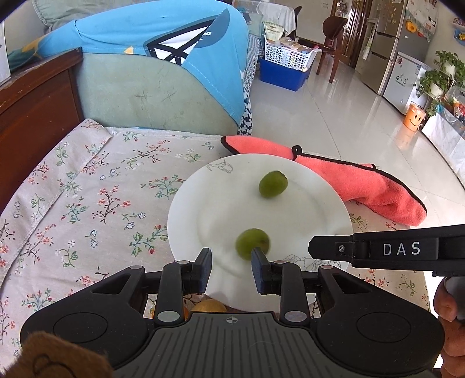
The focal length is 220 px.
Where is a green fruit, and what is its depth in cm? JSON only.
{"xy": [252, 238], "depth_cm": 21.0}
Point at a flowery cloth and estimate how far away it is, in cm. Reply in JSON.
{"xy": [87, 215], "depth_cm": 22.5}
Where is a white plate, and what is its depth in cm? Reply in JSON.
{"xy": [218, 202], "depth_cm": 25.1}
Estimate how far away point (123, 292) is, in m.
0.07
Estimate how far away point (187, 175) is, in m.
0.29
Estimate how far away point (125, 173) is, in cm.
28.0
